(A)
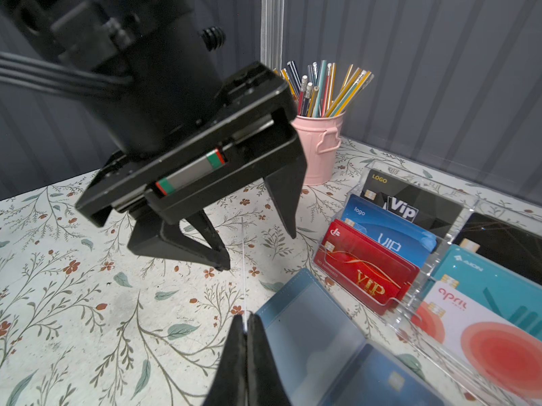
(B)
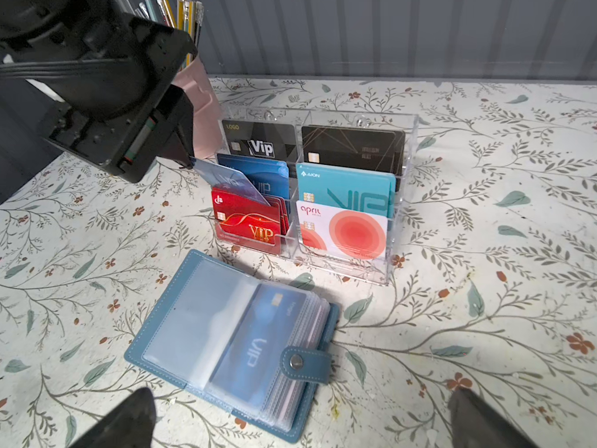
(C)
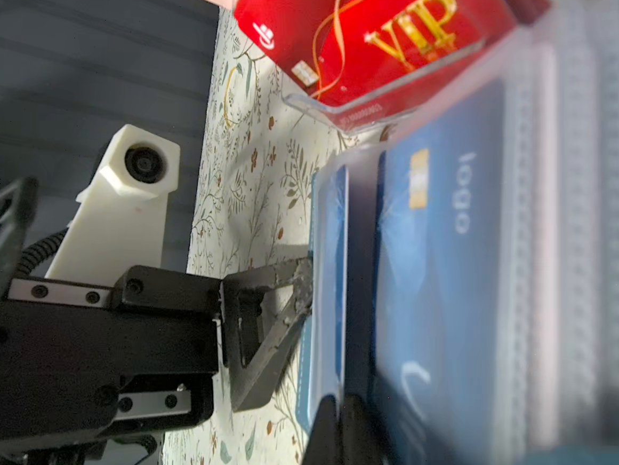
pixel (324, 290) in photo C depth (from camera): 11.9cm.
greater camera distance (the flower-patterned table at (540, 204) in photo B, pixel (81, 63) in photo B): The flower-patterned table at (540, 204) in photo B.
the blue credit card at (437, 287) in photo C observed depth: 6.9cm.
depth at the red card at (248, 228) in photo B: 32.3cm.
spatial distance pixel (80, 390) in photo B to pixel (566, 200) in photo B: 48.4cm.
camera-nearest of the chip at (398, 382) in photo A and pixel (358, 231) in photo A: The chip at (398, 382) in photo A.
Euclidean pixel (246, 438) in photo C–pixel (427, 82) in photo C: 22.0cm.
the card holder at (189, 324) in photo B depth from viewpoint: 25.9cm.
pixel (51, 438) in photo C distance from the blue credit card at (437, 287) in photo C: 14.8cm.
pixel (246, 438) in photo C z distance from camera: 23.2cm.
